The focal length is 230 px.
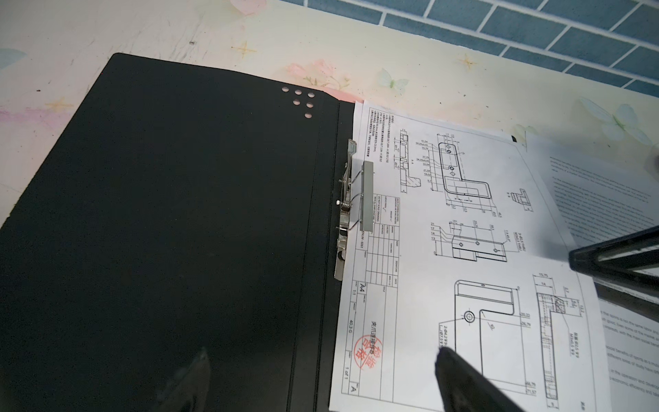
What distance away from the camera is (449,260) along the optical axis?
0.23 meters

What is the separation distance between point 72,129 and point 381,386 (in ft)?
1.12

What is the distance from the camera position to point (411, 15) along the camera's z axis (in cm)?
36.5

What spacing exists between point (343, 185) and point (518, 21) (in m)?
0.40

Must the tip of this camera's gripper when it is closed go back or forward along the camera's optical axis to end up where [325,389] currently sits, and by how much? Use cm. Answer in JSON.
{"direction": "forward", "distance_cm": 7.5}

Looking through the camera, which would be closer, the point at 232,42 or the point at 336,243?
the point at 336,243

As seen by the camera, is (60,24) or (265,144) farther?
(60,24)

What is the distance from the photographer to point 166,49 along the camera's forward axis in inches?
10.68

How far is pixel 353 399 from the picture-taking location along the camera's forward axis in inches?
6.68

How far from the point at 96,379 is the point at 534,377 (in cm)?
33.8

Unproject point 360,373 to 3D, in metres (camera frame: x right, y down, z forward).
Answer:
(0.031, 0.108, 0.177)

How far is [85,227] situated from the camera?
183mm

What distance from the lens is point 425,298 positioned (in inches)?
8.15

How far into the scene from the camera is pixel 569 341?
0.708ft

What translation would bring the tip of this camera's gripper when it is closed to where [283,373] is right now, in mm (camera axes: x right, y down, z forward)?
(-26, 51, 74)

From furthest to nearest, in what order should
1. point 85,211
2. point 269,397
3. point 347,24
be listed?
point 347,24, point 85,211, point 269,397

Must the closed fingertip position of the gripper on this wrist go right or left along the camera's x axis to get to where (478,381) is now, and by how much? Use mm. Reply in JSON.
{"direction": "right", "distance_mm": 50}

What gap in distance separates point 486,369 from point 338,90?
0.31m

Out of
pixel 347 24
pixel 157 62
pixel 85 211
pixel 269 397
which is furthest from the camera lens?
pixel 347 24

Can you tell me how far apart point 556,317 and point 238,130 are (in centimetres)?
35.9

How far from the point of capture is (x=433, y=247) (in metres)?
0.23

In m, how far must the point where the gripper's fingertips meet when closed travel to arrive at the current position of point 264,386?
0.10

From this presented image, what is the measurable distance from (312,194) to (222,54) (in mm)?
211

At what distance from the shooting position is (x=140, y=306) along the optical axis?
0.552ft

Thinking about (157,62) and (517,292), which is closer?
(517,292)

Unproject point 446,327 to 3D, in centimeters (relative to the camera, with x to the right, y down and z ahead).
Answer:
(11.1, 8.5, 20.1)

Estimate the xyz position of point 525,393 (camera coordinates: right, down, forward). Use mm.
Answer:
(173, 133, 192)
